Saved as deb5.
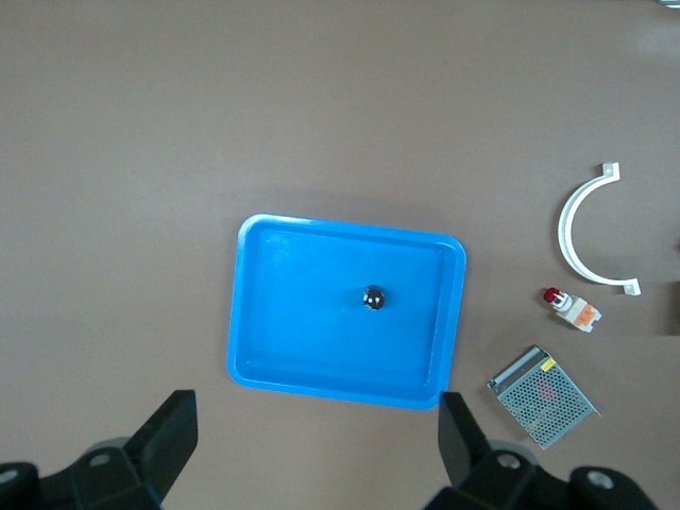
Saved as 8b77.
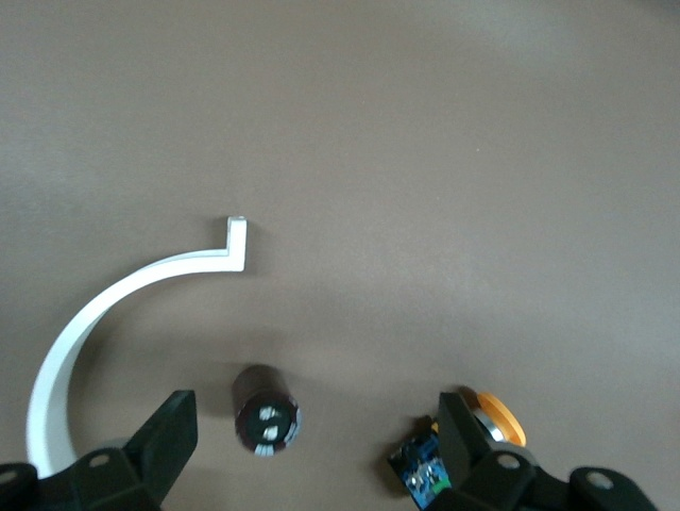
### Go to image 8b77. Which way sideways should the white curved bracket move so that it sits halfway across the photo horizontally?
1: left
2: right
2

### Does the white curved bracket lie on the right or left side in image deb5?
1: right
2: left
1

